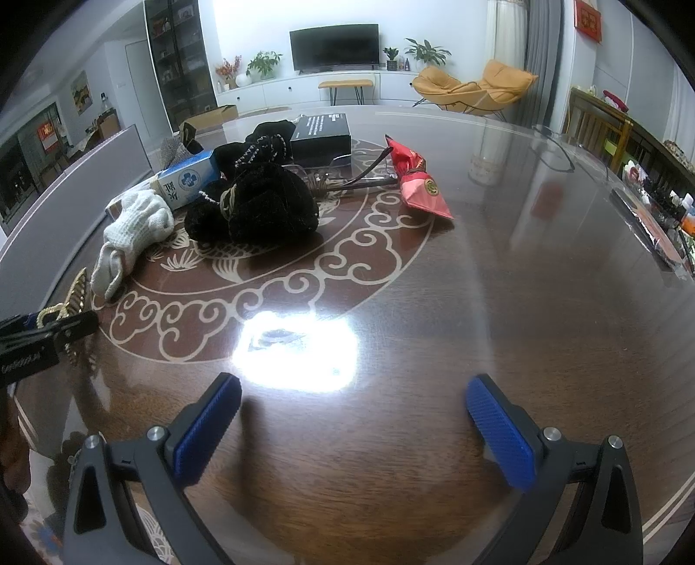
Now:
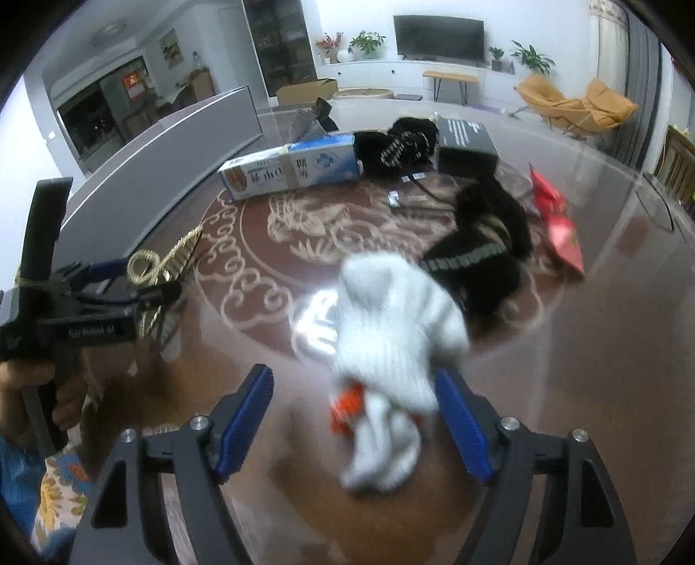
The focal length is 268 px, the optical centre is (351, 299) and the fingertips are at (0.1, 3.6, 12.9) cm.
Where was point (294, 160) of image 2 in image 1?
[163, 185]
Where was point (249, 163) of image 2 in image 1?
[127, 196]
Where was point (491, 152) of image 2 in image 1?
[342, 134]
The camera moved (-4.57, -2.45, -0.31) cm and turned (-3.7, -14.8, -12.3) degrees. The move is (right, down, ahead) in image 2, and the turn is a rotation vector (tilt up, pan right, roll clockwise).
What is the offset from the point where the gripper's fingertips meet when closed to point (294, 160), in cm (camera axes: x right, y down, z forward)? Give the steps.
In image 1: (163, 185)
Lens distortion: too large to triangulate
Depth by eye ≈ 23.6 cm
Right of the camera ≈ -5.6 cm
Down from the camera ≈ -13.8 cm
Offset = (right, down, depth) − fingertips = (-5.6, -13.8, 23.6) − (0.1, 3.6, 12.9) = (-5.7, -17.4, 10.7) cm
Would closing now pinch that exact spot? no
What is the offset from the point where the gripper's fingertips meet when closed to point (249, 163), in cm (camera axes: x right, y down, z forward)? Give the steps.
In image 1: (127, 196)
Lens distortion: too large to triangulate
Depth by eye ≈ 23.7 cm
Right of the camera ≈ -10.5 cm
Down from the camera ≈ -14.1 cm
Offset = (right, down, depth) − fingertips = (-10.5, -14.1, 23.7) − (0.1, 3.6, 12.9) = (-10.6, -17.7, 10.8) cm
Would closing now pinch that exact spot? no
